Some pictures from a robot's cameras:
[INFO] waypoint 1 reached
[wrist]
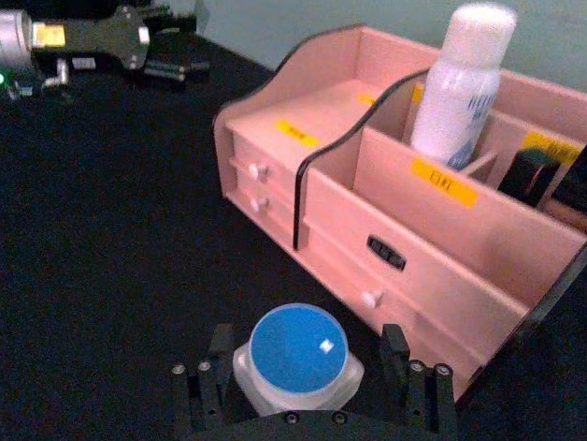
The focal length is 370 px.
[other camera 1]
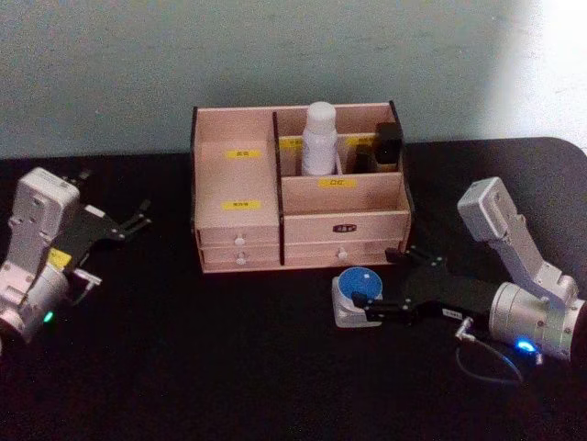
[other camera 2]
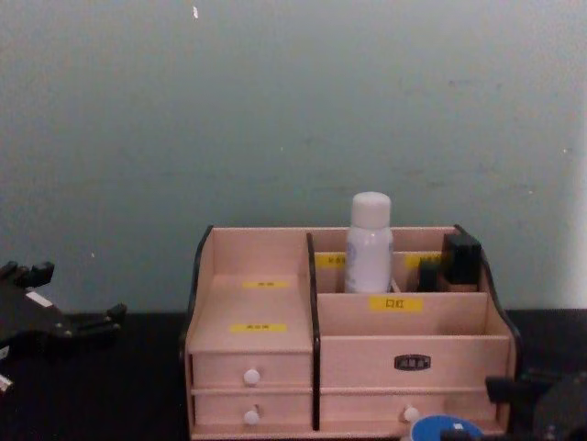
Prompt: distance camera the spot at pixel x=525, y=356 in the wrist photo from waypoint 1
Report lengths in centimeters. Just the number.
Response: 26.0

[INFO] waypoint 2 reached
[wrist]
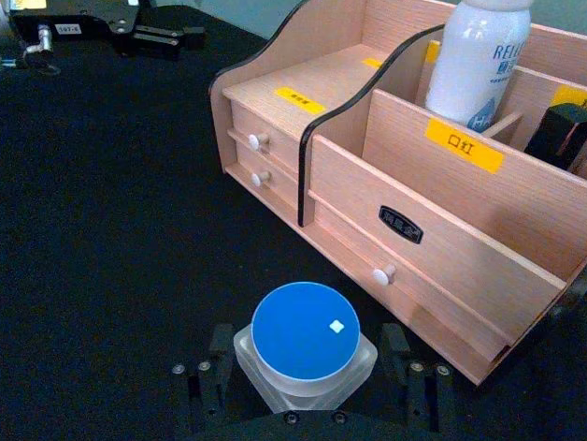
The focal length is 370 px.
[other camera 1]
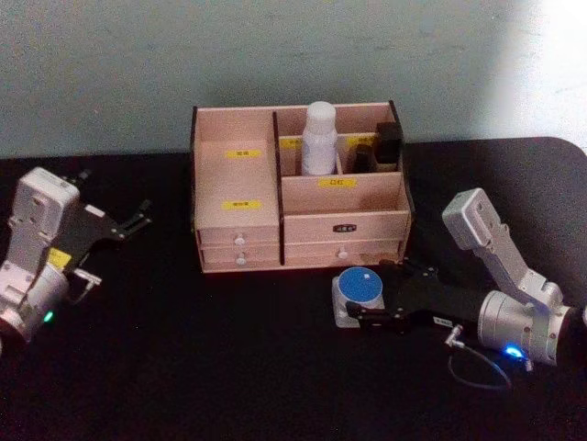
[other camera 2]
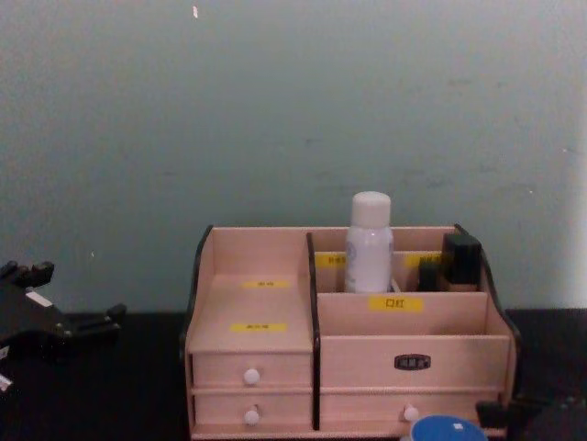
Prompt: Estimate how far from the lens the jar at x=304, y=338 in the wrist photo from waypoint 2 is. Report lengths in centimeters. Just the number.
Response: 17.8

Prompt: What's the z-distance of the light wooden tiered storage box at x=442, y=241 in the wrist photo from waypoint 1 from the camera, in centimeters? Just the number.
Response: 26.9

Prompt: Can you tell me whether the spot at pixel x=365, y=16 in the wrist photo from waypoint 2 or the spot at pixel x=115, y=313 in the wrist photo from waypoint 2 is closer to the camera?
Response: spot at pixel x=115, y=313 in the wrist photo from waypoint 2

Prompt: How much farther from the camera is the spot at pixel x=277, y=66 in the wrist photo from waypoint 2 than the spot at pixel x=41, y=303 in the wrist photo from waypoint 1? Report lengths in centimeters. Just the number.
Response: 4.8

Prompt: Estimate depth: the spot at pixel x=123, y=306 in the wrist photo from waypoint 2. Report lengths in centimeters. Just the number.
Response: 25.5

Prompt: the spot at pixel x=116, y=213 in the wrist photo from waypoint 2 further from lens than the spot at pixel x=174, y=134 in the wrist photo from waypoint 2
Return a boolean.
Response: false

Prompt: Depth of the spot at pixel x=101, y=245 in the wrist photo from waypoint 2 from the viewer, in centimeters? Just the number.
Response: 29.4

